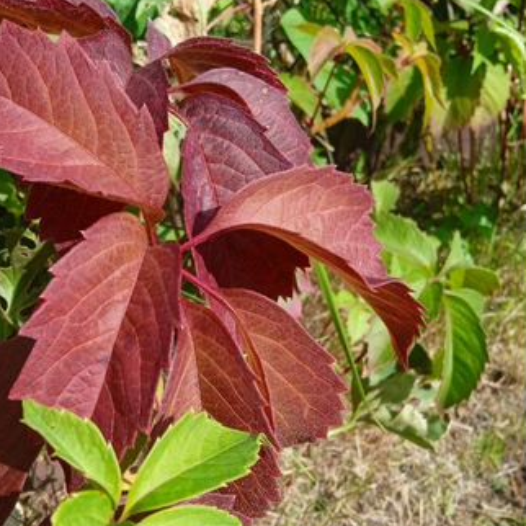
Q1. How wide must the gripper open to fit around the reddish-green leaf at <105, 329>?
A1. 2.1 in.

